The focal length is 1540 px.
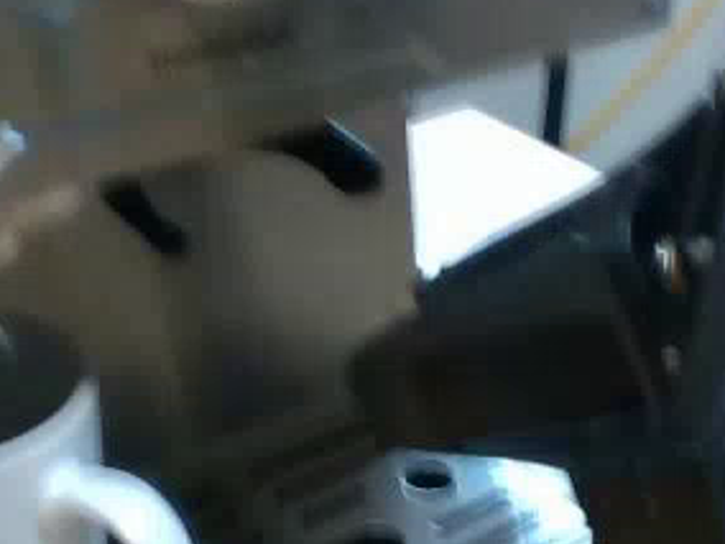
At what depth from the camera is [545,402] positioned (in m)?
0.262

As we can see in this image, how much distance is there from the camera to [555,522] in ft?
1.694

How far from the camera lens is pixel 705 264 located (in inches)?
8.52

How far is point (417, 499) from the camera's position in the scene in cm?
52.6

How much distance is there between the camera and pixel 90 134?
1.094 ft

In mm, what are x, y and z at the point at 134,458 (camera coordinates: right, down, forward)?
(-77, 63, 524)

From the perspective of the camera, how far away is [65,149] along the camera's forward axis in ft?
1.086

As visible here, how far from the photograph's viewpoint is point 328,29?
1.192ft

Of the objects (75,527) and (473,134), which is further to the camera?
(473,134)

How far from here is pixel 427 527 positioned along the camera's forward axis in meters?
0.512

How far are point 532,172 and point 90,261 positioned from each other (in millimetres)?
466

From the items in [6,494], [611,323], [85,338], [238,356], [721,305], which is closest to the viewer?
[721,305]

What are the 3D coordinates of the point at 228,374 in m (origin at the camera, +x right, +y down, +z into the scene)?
(-0.046, 0.035, 0.536)

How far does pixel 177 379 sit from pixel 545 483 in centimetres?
13.2

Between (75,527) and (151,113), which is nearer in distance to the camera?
(151,113)

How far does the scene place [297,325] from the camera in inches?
21.61

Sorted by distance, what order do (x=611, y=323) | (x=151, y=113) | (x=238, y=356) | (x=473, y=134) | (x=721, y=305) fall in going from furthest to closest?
(x=473, y=134) > (x=238, y=356) > (x=151, y=113) > (x=611, y=323) > (x=721, y=305)

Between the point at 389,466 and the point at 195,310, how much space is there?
0.089m

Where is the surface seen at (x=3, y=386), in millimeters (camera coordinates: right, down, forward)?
(-92, 30, 402)

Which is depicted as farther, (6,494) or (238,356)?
(238,356)

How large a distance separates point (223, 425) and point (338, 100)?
0.657 feet

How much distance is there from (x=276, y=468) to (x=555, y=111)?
3.076 ft

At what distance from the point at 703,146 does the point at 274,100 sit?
137 millimetres
